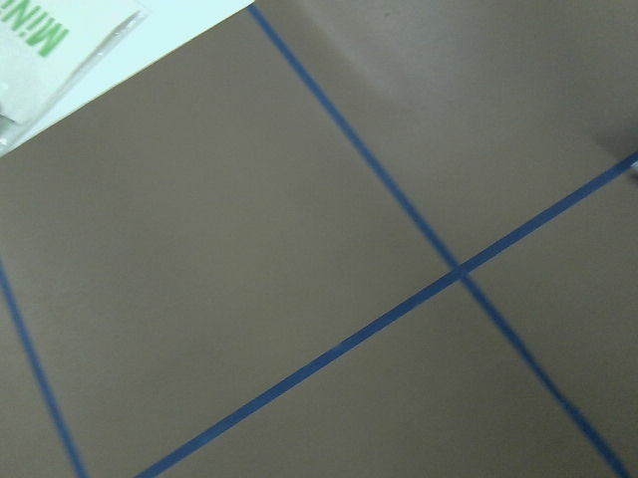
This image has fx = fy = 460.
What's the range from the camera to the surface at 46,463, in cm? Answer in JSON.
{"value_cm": 43.5}

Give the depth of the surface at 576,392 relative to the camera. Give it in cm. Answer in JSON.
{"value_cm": 38.4}

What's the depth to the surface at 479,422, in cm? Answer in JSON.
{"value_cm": 38.9}

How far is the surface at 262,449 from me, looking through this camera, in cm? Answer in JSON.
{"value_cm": 40.9}

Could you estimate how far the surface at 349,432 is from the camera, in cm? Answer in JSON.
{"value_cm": 40.2}

